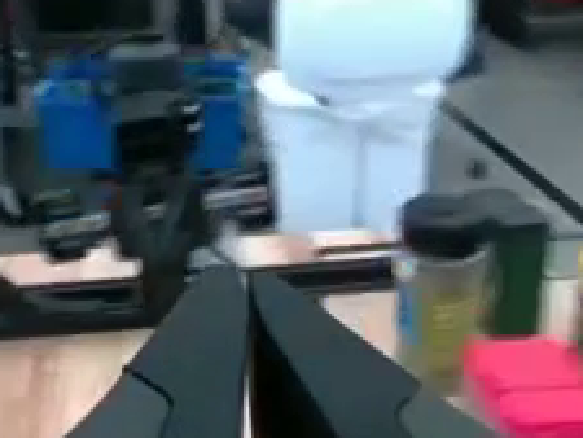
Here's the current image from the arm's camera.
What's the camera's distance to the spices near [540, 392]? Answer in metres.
0.356 metres
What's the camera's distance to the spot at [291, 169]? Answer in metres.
2.137 metres
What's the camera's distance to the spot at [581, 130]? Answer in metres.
3.548 metres
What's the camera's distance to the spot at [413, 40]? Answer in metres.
1.890 metres
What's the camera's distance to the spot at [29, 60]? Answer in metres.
3.045 metres
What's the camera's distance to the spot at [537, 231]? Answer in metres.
0.506 metres
